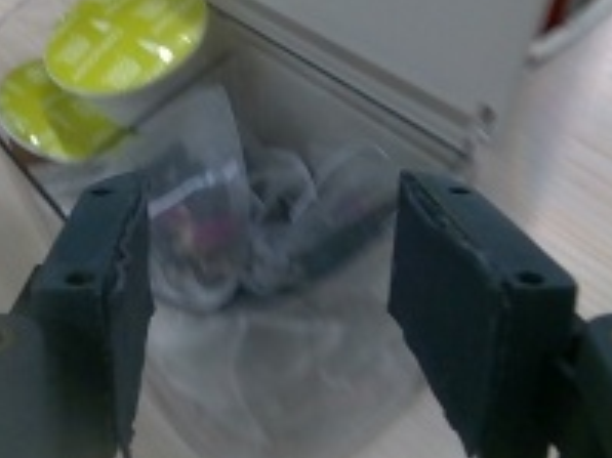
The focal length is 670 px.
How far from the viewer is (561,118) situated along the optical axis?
185 millimetres

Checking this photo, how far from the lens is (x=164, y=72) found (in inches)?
7.48

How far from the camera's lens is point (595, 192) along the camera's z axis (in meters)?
0.30

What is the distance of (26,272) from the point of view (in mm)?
284

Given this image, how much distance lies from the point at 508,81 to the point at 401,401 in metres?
0.13

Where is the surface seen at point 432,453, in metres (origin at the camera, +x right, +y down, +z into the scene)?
(0.040, 0.073, 0.231)

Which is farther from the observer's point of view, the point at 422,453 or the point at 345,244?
the point at 422,453

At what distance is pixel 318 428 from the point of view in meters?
0.21

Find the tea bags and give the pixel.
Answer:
(256, 216)

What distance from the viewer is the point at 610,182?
306 millimetres

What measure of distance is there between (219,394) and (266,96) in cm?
9.2

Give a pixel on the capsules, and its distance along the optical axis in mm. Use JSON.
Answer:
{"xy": [124, 38], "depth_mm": 196}

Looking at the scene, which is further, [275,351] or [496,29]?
[275,351]

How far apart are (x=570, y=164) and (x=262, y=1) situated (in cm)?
18.8

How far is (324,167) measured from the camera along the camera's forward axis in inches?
7.13

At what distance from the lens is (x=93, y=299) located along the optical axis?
0.238ft

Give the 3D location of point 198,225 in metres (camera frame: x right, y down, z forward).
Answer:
(-0.029, -0.001, 0.178)

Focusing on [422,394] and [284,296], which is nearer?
[284,296]

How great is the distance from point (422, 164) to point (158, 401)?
13.7 cm
